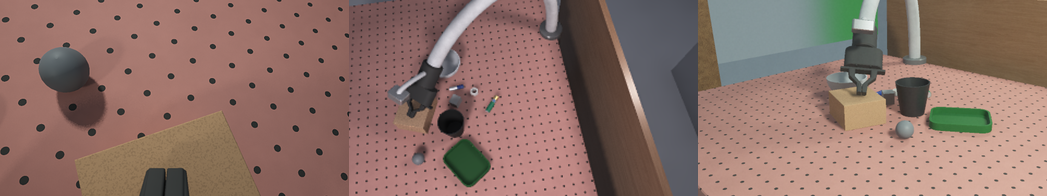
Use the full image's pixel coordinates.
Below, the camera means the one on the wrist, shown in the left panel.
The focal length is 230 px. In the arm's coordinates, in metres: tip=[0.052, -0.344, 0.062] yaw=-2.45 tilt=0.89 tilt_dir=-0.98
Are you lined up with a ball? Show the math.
Ball: pixel (64, 69)
Where the gripper would land if lowered straight down: (165, 179)
Error right in the picture ≈ -0.083 m
Error up in the picture ≈ 0.086 m
Picture right, in the arm's axes = (cos(yaw), sin(yaw)) = (cos(-2.45), sin(-2.45)) = (-0.770, -0.638)
Picture up, in the arm's axes = (-sin(yaw), cos(yaw)) = (0.638, -0.770)
Move = error right · picture right + error up · picture up = -0.083 · (-0.770, -0.638) + 0.086 · (0.638, -0.770) = (0.119, -0.013) m
Target = tip + move = (0.052, -0.344) + (0.119, -0.013) = (0.171, -0.357) m
Length of the move = √(0.119² + (-0.013)²) = 0.120 m
Lined up (within 0.02 m)? 0.120 ≥ 0.02, so no
